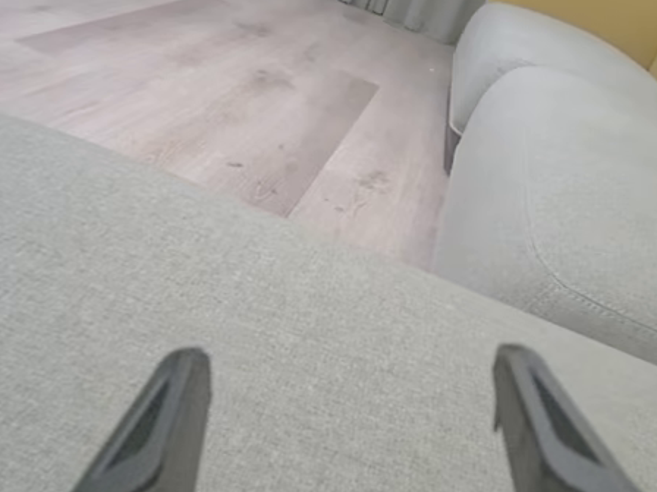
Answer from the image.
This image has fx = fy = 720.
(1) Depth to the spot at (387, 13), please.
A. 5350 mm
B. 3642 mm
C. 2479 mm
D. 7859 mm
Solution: B.
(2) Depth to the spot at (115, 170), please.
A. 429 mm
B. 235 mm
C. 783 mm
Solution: A.
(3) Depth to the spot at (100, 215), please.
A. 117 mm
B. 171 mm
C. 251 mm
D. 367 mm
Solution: D.
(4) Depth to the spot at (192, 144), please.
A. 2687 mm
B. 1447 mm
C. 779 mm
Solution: B.
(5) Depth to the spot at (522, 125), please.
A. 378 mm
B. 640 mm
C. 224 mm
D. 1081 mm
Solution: D.
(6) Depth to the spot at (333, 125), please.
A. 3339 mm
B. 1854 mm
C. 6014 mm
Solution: B.
